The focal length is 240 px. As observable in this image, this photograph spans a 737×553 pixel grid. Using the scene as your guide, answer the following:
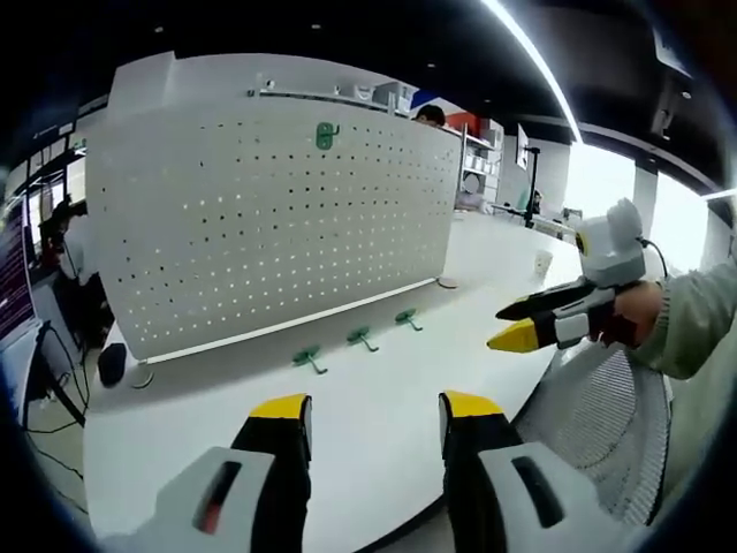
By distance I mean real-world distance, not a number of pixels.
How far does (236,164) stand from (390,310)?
37.6 centimetres

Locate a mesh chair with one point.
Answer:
[599, 427]

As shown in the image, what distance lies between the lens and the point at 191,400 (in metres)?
0.232

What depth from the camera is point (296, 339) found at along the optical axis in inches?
14.95

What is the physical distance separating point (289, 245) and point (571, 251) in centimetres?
162.1

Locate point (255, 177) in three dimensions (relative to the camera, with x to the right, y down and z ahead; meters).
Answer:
(-0.158, -0.140, 0.281)

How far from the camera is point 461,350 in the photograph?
37.9cm

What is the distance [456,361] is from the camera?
1.169 feet

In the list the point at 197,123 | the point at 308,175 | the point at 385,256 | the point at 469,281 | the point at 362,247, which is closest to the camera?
the point at 197,123

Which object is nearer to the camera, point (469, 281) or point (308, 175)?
point (308, 175)

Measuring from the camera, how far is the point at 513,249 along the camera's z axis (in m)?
0.994

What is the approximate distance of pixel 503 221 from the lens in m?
1.727

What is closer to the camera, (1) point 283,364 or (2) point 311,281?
(1) point 283,364

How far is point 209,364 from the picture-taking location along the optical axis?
29.6 centimetres

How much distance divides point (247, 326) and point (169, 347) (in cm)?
14.6

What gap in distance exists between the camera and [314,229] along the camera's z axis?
369 millimetres

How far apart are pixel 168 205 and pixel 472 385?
19.03 inches

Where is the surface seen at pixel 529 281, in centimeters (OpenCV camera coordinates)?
(50.1, 0.0, 66.6)
